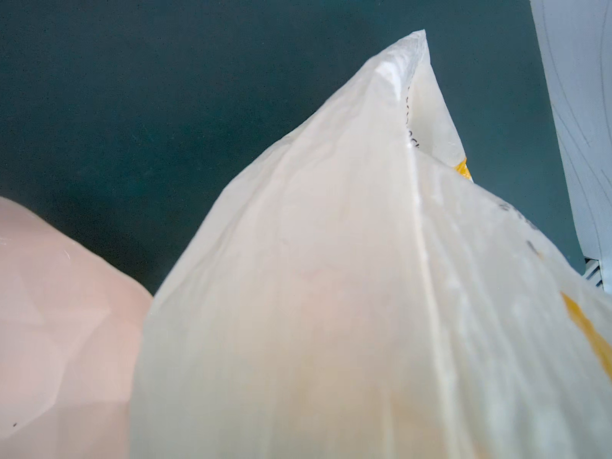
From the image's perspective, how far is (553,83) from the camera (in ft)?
1.57

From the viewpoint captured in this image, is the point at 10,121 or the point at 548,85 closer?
the point at 10,121

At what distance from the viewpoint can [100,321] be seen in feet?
0.60

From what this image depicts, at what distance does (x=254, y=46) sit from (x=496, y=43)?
37.7 cm

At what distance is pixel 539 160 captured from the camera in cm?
45.8

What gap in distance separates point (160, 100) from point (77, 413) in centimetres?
24.6

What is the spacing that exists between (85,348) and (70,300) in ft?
0.13

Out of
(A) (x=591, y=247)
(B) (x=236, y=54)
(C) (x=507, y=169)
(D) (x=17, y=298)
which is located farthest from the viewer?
(A) (x=591, y=247)

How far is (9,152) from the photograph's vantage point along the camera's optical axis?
0.17 metres

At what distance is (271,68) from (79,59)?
0.16 m

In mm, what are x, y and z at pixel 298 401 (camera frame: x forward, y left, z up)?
(72, 2, -45)

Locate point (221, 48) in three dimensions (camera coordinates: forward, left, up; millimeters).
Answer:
(229, 78, 157)

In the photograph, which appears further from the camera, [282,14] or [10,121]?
[282,14]

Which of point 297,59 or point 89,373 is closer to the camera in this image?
point 89,373

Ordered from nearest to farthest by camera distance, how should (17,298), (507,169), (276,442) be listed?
1. (276,442)
2. (17,298)
3. (507,169)

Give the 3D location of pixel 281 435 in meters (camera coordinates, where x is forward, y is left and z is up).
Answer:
(0.063, 0.006, -0.047)

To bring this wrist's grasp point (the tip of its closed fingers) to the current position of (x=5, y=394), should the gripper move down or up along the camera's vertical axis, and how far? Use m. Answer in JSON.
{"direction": "down", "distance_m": 0.065}

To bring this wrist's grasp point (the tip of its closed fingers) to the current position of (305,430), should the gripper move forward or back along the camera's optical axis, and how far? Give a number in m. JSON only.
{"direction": "back", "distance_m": 0.030}

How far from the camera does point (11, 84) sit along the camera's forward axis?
168mm

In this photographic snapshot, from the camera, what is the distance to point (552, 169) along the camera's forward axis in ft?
1.56

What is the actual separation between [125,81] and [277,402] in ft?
0.81

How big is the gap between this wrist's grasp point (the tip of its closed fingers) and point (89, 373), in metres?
0.20

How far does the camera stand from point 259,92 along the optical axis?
247 mm

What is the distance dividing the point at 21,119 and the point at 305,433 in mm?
265

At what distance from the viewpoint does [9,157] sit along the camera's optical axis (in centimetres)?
16.9

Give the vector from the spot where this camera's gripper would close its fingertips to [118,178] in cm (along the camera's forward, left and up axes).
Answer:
(10.5, 14.6, 8.9)

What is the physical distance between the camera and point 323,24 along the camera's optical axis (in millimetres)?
273
